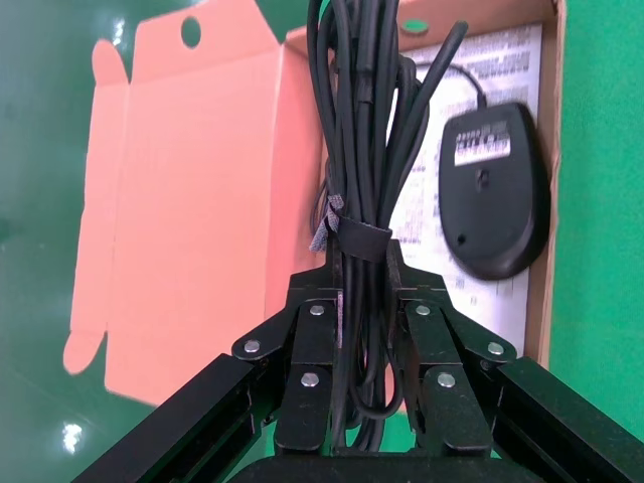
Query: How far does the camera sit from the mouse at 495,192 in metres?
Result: about 0.223 m
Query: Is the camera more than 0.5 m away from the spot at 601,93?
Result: nope
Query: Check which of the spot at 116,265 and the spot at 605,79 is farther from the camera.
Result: the spot at 116,265
